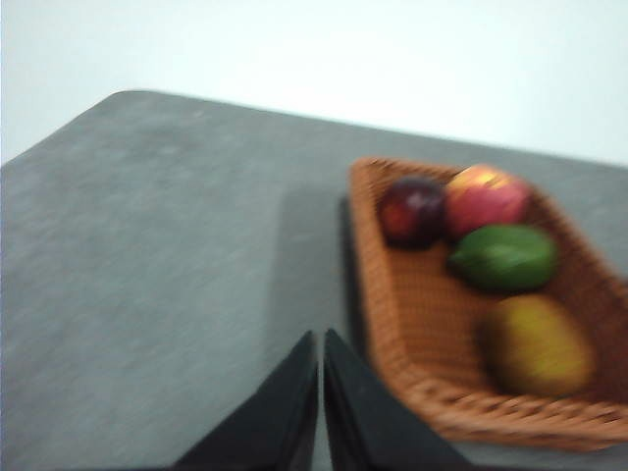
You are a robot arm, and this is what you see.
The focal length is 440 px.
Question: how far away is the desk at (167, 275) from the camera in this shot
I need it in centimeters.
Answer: The depth is 33.9 centimeters.

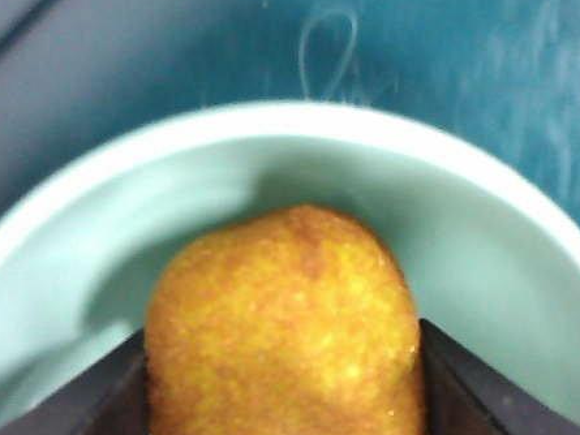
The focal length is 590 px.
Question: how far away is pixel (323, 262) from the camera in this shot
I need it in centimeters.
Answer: The depth is 10.7 centimeters.

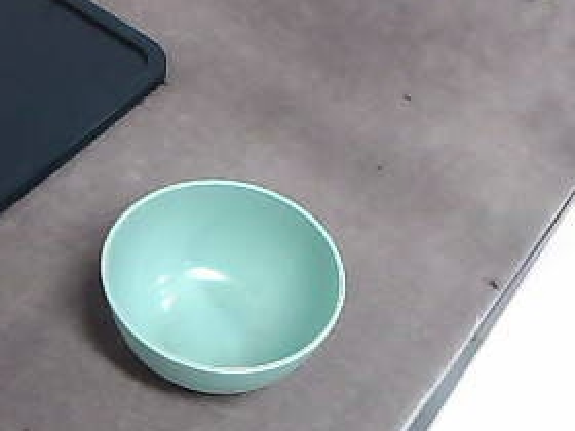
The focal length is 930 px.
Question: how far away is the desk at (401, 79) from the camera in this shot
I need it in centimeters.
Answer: The depth is 66.0 centimeters.

